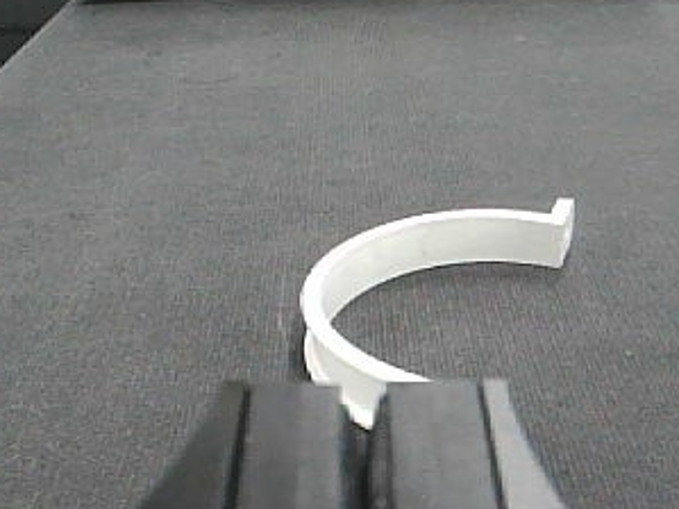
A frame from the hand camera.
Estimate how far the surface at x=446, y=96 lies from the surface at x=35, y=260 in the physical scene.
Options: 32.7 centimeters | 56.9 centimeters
32.7 centimeters
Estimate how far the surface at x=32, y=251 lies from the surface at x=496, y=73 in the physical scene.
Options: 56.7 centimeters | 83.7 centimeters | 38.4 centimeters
38.4 centimeters
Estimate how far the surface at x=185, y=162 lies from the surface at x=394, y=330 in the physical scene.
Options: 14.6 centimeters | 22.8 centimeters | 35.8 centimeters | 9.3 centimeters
22.8 centimeters
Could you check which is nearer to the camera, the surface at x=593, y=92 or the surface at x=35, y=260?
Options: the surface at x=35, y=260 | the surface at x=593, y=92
the surface at x=35, y=260
